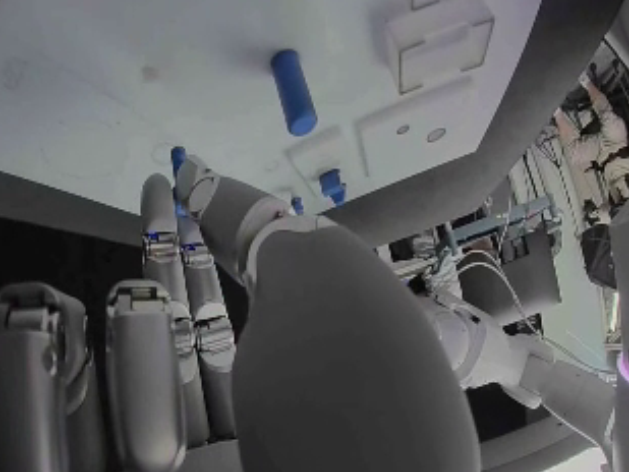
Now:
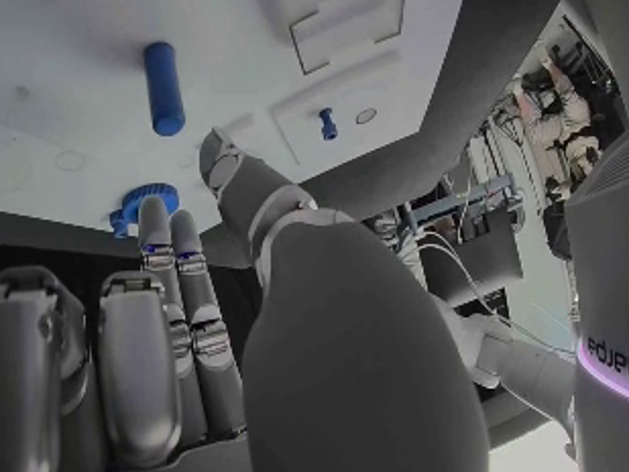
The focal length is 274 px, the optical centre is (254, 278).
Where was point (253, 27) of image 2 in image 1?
[361, 46]
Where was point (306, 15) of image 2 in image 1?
[414, 44]
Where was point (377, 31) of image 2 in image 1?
[463, 62]
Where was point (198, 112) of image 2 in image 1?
hidden
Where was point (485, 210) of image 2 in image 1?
[524, 232]
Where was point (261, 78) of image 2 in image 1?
[356, 92]
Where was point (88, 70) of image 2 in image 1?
[210, 62]
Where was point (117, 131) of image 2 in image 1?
[219, 127]
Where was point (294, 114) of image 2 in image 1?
[378, 129]
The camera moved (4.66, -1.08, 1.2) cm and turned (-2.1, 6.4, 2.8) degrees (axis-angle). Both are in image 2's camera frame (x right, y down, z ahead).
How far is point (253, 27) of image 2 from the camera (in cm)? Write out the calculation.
Same point in image 1: (361, 46)
Lens distortion: too large to triangulate
Depth ≈ 13.4 cm
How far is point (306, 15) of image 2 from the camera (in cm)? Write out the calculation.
Same point in image 1: (414, 44)
Lens distortion: too large to triangulate
Depth ≈ 11.4 cm
